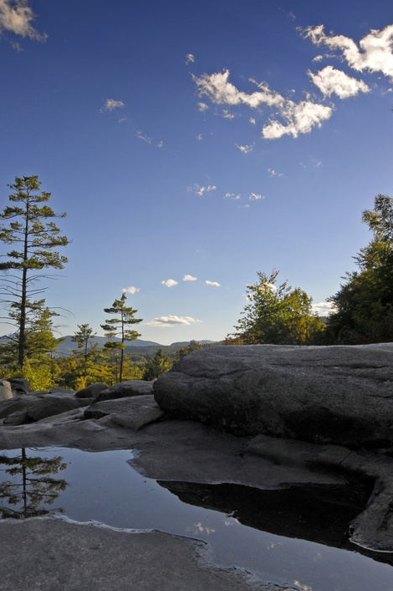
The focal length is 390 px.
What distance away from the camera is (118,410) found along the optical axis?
747 cm

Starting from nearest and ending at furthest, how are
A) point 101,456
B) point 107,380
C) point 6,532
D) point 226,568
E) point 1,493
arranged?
1. point 226,568
2. point 6,532
3. point 1,493
4. point 101,456
5. point 107,380

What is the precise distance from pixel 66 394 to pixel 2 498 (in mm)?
10631

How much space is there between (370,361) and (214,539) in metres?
3.60

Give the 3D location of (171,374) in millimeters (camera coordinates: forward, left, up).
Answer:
(7168, 461, -1532)

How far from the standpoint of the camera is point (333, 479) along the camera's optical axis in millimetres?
4306

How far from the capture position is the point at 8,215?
29.4 metres

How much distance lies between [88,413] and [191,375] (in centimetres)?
240

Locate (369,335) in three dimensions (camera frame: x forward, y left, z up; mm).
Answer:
(13754, -6087, -1518)

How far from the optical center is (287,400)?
17.9ft

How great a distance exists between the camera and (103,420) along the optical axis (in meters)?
7.05

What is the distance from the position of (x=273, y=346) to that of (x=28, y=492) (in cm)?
544

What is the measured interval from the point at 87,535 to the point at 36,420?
6.52m

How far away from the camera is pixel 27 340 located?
28574 millimetres

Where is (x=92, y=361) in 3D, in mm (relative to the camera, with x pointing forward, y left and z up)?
(57271, 15514, -10215)

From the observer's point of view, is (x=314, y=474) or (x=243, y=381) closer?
(x=314, y=474)

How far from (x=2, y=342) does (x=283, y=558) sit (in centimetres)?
2935

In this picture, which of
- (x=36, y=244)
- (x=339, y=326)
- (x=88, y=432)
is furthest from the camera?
(x=36, y=244)

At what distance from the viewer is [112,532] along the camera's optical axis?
304 centimetres

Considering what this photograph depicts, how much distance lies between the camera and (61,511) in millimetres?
3496

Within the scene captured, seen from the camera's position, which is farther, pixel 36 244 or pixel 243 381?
pixel 36 244

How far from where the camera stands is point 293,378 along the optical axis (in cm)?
563

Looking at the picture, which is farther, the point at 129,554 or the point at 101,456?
the point at 101,456
